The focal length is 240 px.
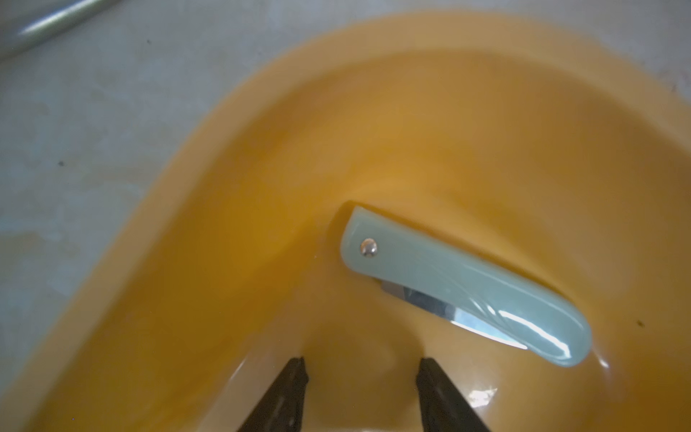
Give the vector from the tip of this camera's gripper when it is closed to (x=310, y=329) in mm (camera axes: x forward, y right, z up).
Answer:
(11, -18, 7)

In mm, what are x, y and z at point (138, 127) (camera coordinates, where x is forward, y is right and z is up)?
(102, -90, 39)

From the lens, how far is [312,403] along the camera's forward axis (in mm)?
103

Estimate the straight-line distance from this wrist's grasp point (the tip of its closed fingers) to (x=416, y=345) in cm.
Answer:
3.1

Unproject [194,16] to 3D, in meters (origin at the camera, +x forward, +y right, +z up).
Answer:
(0.102, -0.066, 0.082)

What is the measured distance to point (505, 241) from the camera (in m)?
0.103

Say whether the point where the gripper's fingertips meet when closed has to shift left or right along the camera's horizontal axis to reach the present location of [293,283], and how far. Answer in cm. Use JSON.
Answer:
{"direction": "left", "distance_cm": 2.6}

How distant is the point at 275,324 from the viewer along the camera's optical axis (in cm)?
10.8

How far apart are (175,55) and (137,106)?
26 millimetres

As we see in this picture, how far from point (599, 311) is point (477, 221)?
6.0 cm

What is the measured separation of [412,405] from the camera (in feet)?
0.347

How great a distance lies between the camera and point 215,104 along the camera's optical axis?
3.94 inches

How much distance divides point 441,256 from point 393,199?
2.9cm

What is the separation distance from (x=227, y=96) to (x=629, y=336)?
0.594 ft

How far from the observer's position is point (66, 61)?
10.1 cm

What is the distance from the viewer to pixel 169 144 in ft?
0.334

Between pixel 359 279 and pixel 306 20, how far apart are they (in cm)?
10.4

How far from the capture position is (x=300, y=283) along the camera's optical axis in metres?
0.107

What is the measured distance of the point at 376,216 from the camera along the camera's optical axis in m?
0.098

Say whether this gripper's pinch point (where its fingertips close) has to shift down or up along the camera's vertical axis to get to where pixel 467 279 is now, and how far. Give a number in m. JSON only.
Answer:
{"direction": "up", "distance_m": 0.029}

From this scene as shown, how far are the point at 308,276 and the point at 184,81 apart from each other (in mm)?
94

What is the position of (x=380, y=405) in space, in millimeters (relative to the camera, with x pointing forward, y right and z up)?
(105, 12, -74)
